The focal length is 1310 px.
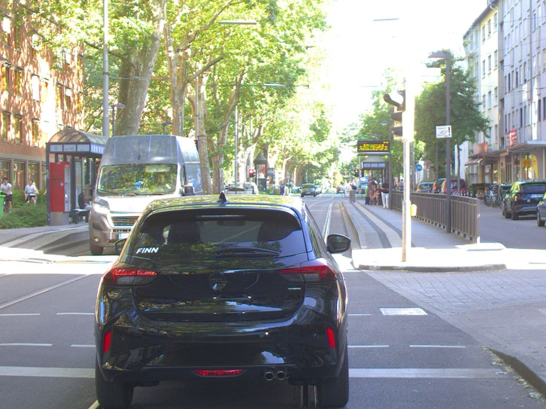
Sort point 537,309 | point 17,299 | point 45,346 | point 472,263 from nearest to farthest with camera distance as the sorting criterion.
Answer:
point 45,346
point 537,309
point 17,299
point 472,263

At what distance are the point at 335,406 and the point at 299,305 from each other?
77 centimetres

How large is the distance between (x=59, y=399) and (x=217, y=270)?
1725mm

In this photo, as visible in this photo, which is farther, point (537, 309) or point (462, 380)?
point (537, 309)

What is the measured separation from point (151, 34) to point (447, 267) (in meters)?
38.8

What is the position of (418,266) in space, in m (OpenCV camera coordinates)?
(2.44, 1.04, 22.01)

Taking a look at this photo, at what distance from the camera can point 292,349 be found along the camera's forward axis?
8.09 metres

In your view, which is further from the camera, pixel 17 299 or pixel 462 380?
pixel 17 299

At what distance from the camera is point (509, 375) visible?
1046 centimetres

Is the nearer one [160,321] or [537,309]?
[160,321]

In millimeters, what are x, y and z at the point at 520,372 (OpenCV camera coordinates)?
(1988, 1343, 10491)

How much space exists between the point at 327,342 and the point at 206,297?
31.5 inches

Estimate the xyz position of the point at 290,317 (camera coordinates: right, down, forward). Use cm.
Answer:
(11, 69, 809)

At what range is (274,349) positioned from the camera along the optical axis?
8.13 meters

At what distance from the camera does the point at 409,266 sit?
2220cm

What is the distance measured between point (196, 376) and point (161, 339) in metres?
0.33

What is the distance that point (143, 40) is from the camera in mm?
54551

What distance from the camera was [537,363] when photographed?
1040cm

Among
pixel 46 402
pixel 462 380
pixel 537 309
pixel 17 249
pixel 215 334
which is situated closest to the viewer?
pixel 215 334

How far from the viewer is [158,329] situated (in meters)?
8.14

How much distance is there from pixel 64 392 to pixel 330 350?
254 centimetres

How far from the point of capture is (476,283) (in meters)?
19.4

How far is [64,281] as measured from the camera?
20.6 meters
